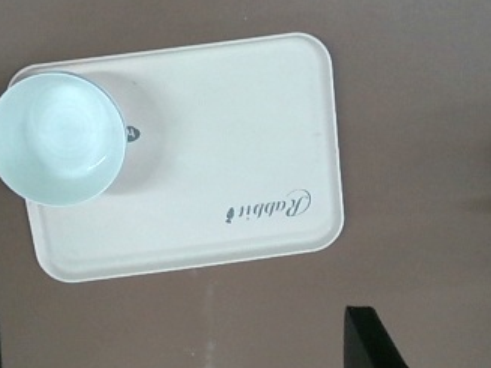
three-part TCP move to the light blue cup at (54, 126)	0.137 meters to the left / 0.004 meters up / 0.380 meters forward
